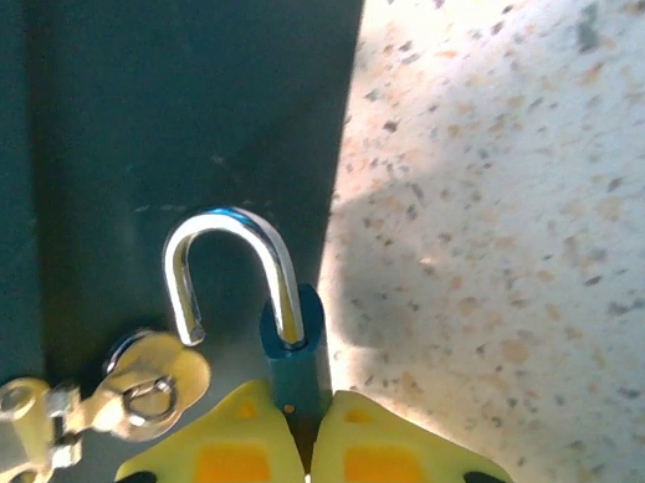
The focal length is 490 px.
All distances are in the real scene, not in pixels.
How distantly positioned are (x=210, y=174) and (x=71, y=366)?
1.48 inches

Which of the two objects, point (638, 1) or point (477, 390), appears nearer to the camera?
point (638, 1)

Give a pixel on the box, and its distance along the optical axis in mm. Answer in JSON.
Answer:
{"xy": [90, 123], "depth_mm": 64}

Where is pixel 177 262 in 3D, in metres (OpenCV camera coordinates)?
(-0.023, 0.003, 0.077)

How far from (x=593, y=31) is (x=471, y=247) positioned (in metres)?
0.036

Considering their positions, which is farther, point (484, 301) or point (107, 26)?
point (484, 301)

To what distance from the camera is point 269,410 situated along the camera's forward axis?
8.3cm

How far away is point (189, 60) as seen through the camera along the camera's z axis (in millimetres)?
72

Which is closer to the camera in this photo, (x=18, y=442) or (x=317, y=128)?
(x=18, y=442)

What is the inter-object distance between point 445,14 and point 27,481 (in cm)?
10.0

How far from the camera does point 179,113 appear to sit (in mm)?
73

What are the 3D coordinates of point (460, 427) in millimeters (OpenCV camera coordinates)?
(25, 34, 91)

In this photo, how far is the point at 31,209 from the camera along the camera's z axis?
0.062 metres

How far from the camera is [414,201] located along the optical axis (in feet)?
0.298

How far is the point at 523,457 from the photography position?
0.272ft

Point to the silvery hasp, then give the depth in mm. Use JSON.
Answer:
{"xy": [152, 389], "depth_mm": 84}

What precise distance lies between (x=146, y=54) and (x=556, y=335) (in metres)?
0.074

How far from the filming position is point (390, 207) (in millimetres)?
95

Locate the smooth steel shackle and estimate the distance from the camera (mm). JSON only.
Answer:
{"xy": [221, 221], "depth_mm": 72}

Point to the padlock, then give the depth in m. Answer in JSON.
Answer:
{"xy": [292, 358], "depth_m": 0.078}

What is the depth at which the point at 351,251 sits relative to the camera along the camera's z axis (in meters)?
0.104
